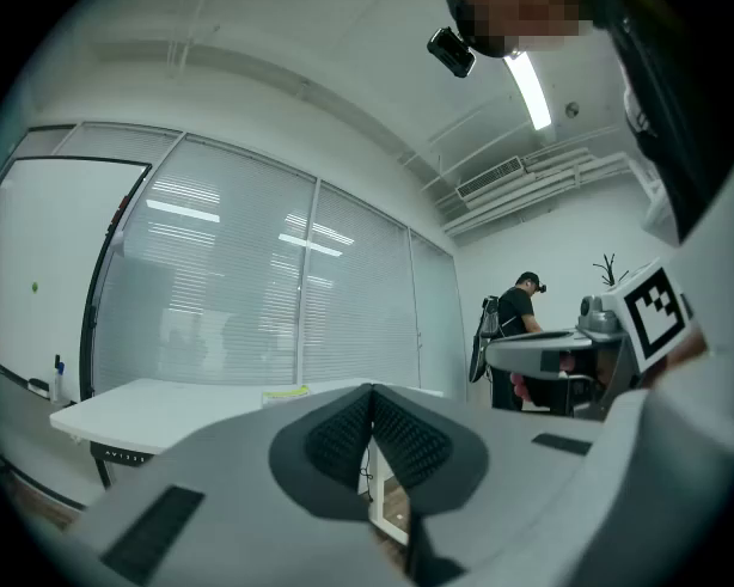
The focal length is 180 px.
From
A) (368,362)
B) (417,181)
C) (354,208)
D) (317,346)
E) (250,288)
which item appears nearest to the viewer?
(250,288)

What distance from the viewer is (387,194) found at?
169.2 centimetres

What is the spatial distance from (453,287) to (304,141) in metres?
2.23

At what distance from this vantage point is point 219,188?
2.510 feet

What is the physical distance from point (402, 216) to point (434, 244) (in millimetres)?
538

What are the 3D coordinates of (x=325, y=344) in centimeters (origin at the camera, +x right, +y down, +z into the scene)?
(-23.7, 29.6, 100.1)

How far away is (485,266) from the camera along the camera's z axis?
6.892 feet

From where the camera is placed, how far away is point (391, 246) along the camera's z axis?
155.5 centimetres

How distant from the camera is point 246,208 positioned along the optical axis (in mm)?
859

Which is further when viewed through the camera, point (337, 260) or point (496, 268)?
point (496, 268)

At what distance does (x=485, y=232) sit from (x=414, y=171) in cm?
128.8

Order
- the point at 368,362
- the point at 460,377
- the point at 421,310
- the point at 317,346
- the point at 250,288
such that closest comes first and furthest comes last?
the point at 250,288
the point at 317,346
the point at 368,362
the point at 421,310
the point at 460,377

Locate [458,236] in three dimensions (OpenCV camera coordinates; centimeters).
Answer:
(135.8, -85.9, 244.5)

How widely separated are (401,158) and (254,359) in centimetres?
253.9

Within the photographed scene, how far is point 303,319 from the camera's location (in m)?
0.95

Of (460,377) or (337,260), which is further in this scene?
(460,377)

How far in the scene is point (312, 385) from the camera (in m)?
0.82

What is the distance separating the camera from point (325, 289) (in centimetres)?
107.6

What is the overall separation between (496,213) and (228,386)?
281.5 cm

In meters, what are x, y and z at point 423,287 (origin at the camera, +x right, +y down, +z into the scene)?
(0.559, -0.059, 1.724)

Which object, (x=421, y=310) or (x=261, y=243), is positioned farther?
(x=421, y=310)

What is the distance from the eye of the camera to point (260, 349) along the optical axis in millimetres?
782

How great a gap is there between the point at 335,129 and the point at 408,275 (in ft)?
5.49
